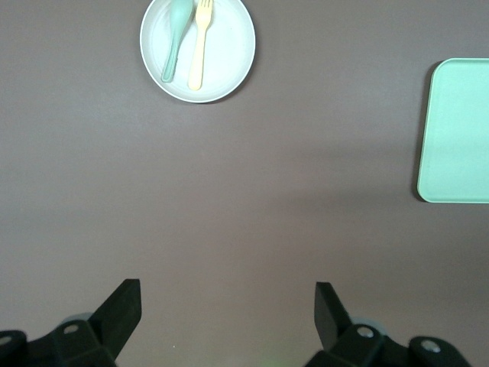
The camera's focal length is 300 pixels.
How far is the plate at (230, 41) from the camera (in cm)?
52.4
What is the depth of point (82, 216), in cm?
58.9
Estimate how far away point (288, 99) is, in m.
0.55
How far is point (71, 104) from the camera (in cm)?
54.8
